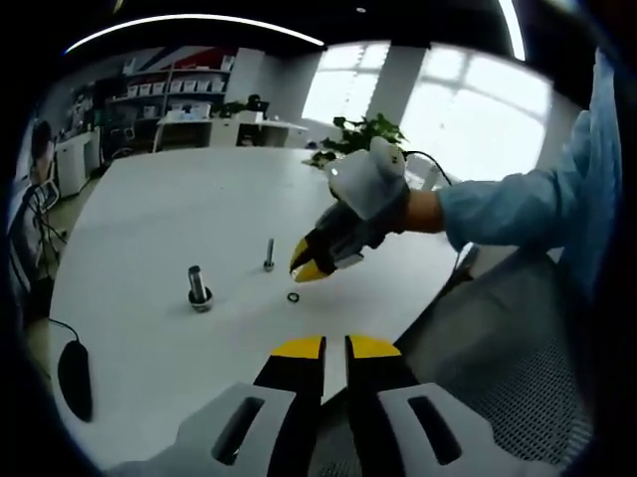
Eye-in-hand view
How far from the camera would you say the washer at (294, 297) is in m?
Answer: 0.319 meters
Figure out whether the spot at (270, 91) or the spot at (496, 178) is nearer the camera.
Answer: the spot at (496, 178)
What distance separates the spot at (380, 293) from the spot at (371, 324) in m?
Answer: 0.081 meters
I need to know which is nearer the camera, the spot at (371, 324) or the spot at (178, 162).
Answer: the spot at (371, 324)
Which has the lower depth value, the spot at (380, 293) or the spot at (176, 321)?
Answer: the spot at (176, 321)
